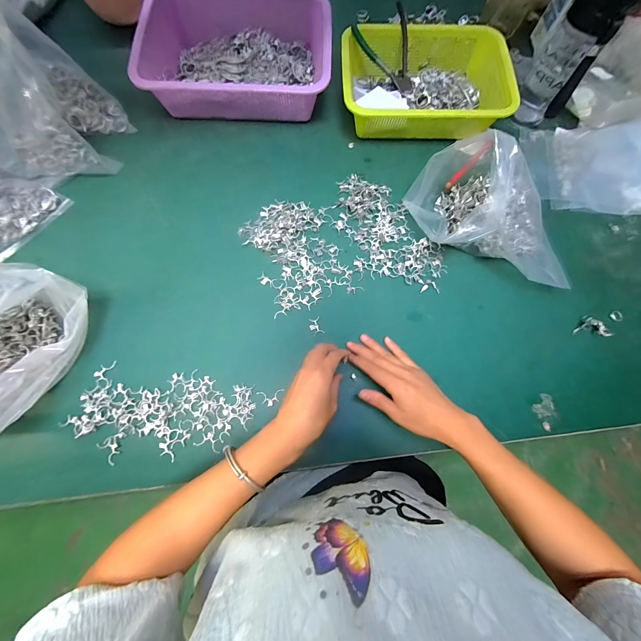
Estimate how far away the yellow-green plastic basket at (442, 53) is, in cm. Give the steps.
Edge pixels: (341, 82), (517, 82)
Real size across the line of sight ≈ 30.0 cm
Size in the image = 517 - 341 = 176 px
Focal length ≈ 300 px
Distance = focal length * real size / size in the image = 300 * 30.0 / 176 = 51.1 cm
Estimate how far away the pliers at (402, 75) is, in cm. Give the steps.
Edge pixels: (398, 0), (402, 93)
Real size across the line of sight ≈ 15.7 cm
Size in the image = sqrt((402 - 398)^2 + (93 - 0)^2) = 93 px
Distance = focal length * real size / size in the image = 300 * 15.7 / 93 = 50.6 cm
